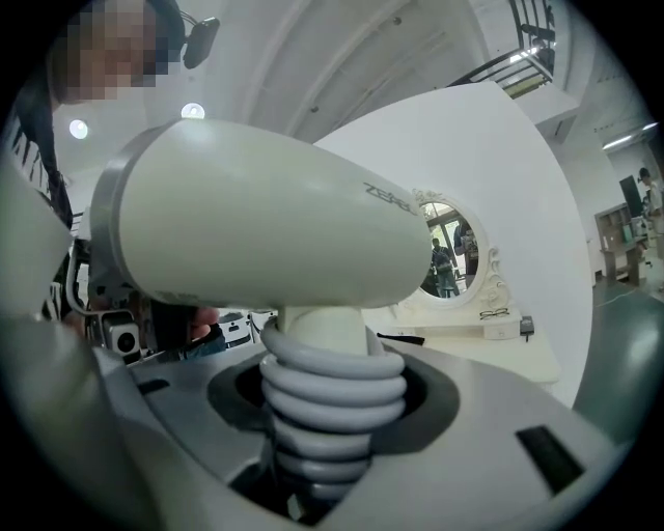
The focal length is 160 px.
Say whether the spot at (466,241) is located less than 0.3 meters from the camera that shot this. Yes or no?
Answer: No.
Determine whether the spot at (398,231) is positioned at a distance of less than 0.045 meters from the camera. Yes or no?
Answer: No.
Say which is nearer to the lens: the spot at (420,308) or the spot at (360,136).
Answer: spot at (420,308)
Which is nearer to the camera, would you say: the spot at (460,342) or the spot at (433,305)?
Answer: spot at (460,342)
